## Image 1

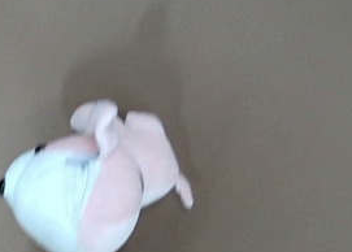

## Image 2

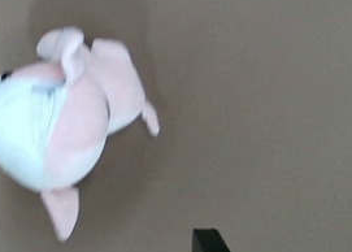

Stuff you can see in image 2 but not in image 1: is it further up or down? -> down
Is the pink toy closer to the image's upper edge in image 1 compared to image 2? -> no
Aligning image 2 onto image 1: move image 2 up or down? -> down
